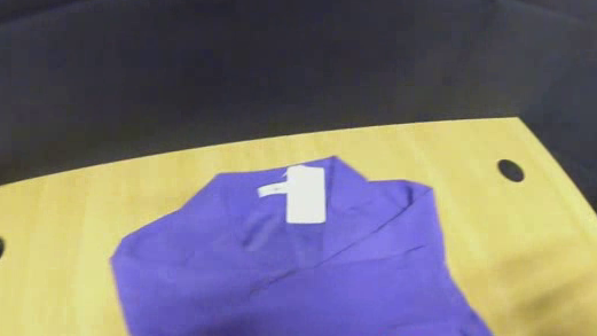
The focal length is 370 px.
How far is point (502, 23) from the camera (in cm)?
39.6
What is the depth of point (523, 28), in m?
0.41
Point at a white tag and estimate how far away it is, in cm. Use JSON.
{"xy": [304, 186], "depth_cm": 51.5}
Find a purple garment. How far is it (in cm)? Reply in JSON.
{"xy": [248, 283], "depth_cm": 42.5}
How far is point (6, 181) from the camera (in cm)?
49.3
